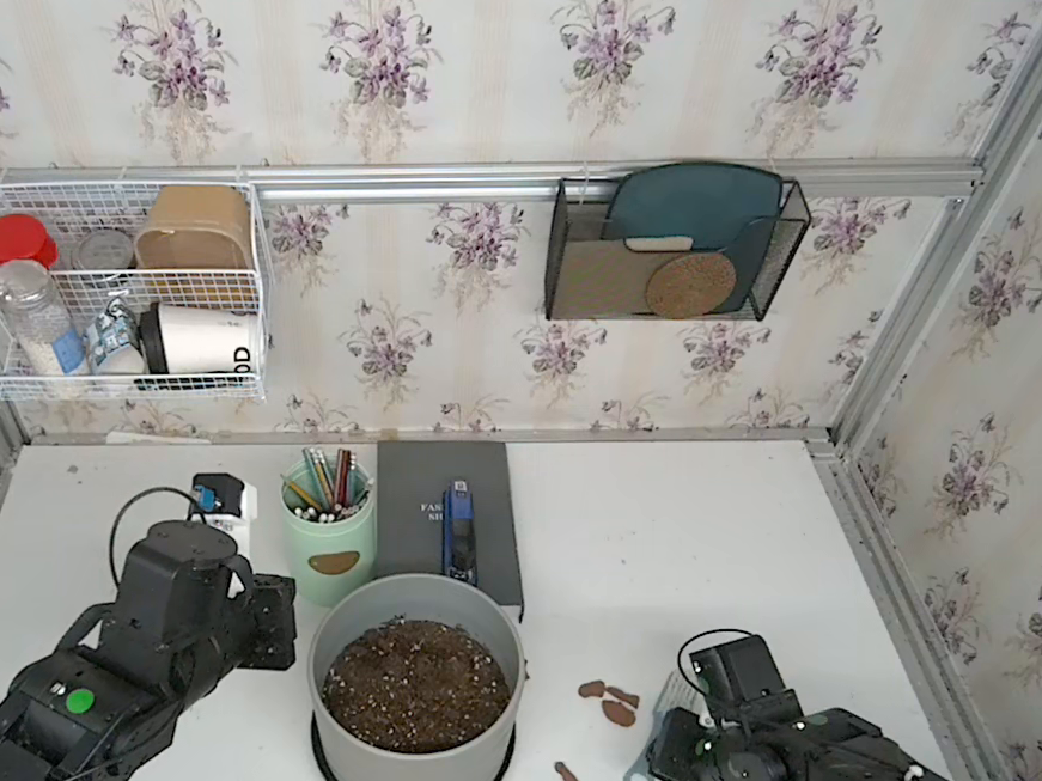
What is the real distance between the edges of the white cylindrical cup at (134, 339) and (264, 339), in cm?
13.7
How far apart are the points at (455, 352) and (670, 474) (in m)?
0.337
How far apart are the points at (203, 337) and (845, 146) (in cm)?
73.3
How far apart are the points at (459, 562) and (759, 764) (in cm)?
41.9
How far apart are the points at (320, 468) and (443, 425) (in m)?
0.315
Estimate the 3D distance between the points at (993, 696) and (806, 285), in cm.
53.6
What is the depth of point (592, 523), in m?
1.121
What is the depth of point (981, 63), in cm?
90.0
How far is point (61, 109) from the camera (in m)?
0.925
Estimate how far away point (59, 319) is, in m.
0.933
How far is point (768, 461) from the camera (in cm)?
121.6
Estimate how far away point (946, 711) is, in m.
0.989
